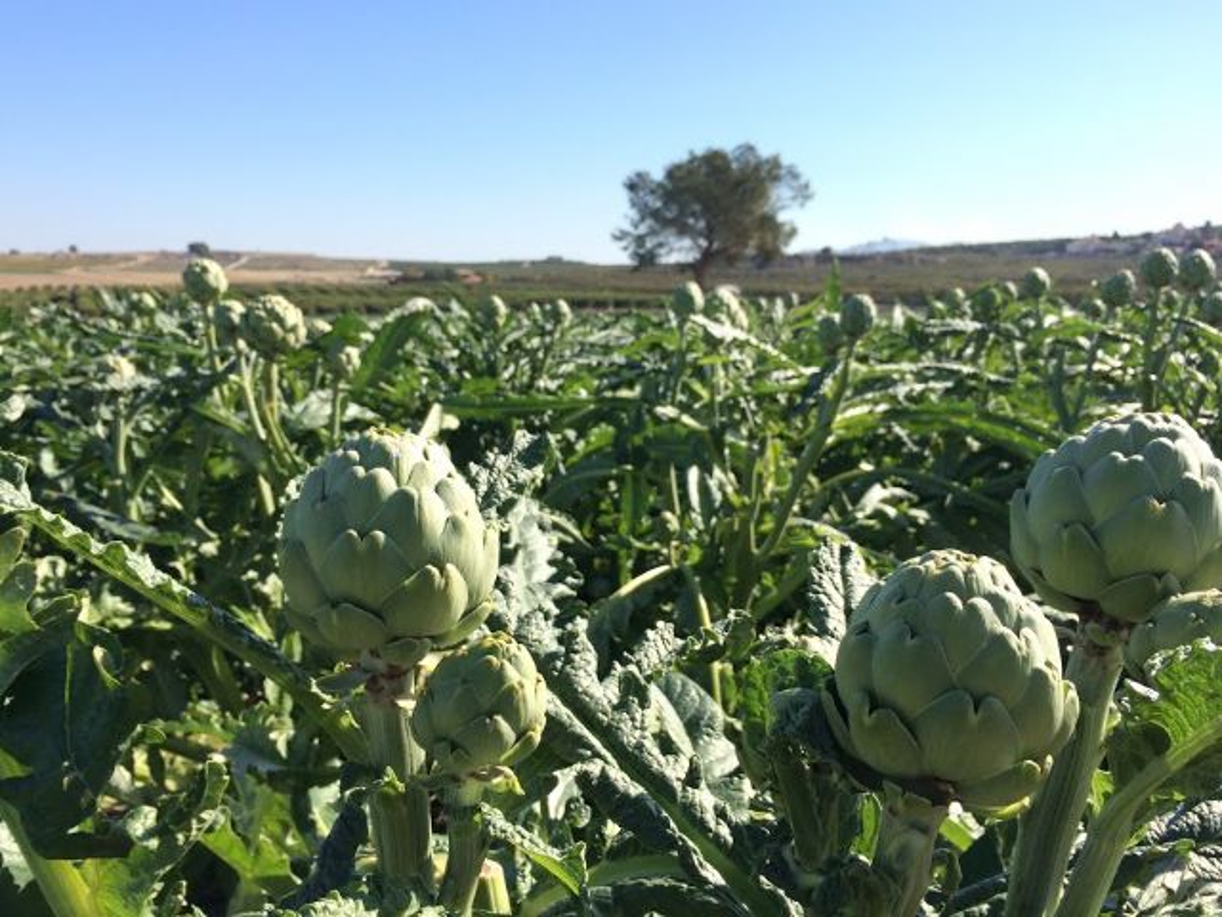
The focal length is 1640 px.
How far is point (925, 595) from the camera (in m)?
0.63
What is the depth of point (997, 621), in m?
0.62
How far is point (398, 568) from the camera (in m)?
0.68
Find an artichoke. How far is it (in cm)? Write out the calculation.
Position in the image: (953, 682)
Opposite edges: (884, 579), (1028, 795)
Apparent span = sqrt((1028 - 884)^2 + (795 - 579)^2) = 260 px
Actual span ≈ 9.8 cm
Distance from the camera = focal length * actual span / apparent span = 1640 * 9.8 / 260 = 61.8 cm
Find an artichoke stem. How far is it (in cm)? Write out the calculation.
Position in the image: (398, 803)
Opposite edges: (384, 692), (409, 887)
Apparent span = sqrt((409 - 384)^2 + (887 - 692)^2) = 197 px
Actual span ≈ 8.5 cm
Distance from the camera = focal length * actual span / apparent span = 1640 * 8.5 / 197 = 70.8 cm
